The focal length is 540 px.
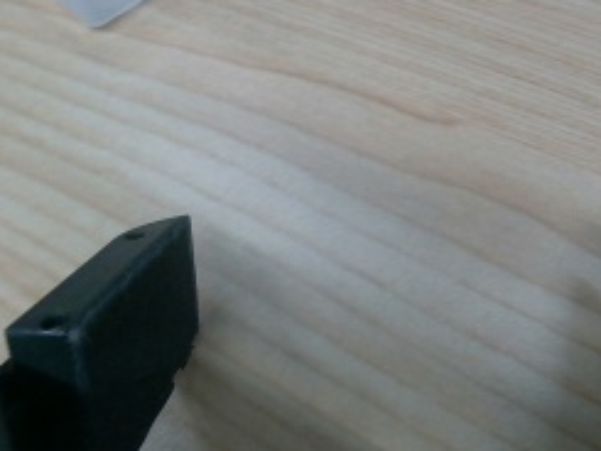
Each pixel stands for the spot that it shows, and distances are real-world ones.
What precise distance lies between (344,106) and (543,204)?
5.0cm

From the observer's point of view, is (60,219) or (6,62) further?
(6,62)

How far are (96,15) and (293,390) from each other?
0.11 m

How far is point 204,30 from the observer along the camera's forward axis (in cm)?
14.0

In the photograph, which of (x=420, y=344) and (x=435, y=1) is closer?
(x=420, y=344)

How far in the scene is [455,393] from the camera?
0.09 meters

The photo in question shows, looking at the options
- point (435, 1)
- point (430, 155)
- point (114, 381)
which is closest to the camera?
point (114, 381)

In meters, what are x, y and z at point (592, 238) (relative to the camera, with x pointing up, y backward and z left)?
(-0.003, -0.103, -0.059)

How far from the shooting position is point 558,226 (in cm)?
10.5

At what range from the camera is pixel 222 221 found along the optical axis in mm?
113

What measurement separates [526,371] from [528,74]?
0.236 ft

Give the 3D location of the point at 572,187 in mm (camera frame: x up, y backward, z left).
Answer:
(8, -109, -58)

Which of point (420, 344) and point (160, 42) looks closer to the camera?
point (420, 344)

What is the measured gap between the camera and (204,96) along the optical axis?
0.13m

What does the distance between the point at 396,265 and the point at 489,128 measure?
0.04 m

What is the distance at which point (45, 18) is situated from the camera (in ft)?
0.48

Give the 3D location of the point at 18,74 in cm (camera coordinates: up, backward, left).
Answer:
(3.7, -13.9, 6.9)

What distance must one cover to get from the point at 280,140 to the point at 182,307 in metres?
0.05

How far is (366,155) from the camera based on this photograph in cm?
11.8

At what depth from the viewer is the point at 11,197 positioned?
0.398 feet

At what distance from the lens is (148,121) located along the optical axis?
12.8 centimetres

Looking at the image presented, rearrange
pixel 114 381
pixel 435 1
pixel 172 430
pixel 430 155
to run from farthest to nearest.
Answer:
pixel 435 1 → pixel 430 155 → pixel 172 430 → pixel 114 381

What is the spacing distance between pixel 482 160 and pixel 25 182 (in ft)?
0.33
